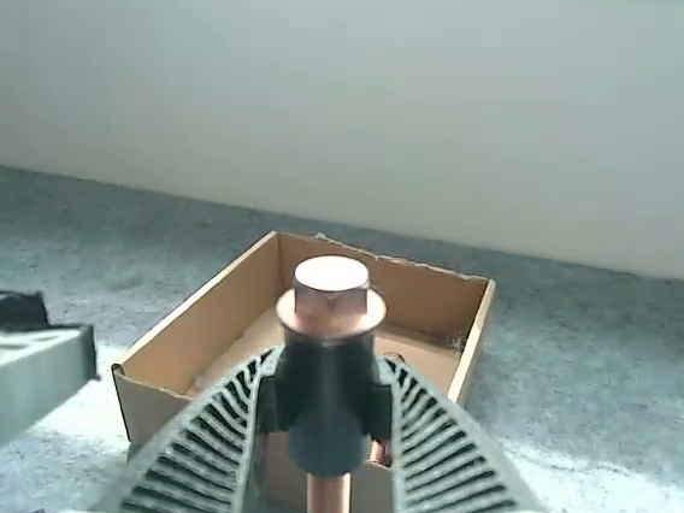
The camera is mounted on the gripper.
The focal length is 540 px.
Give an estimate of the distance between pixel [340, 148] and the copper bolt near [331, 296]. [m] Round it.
about 0.38 meters
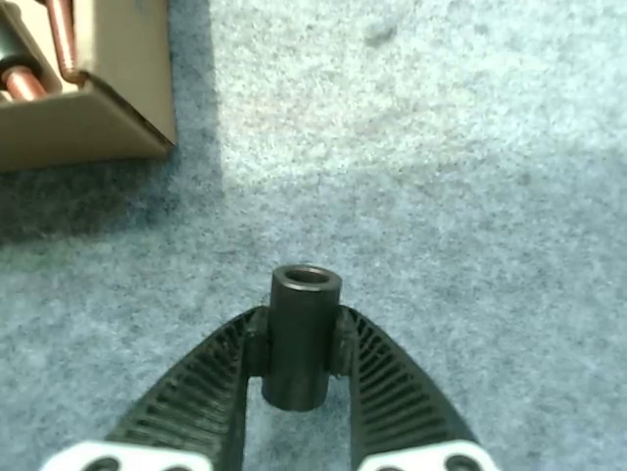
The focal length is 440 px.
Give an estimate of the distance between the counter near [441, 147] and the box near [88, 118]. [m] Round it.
about 0.11 meters
